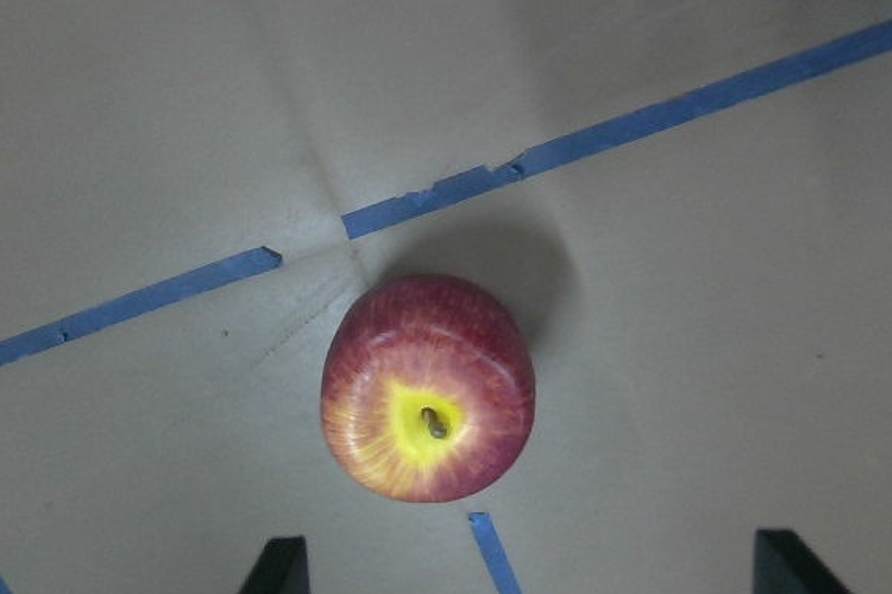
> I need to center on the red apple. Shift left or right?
left
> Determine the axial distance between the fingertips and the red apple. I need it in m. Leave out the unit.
0.073
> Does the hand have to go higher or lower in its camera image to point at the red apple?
up
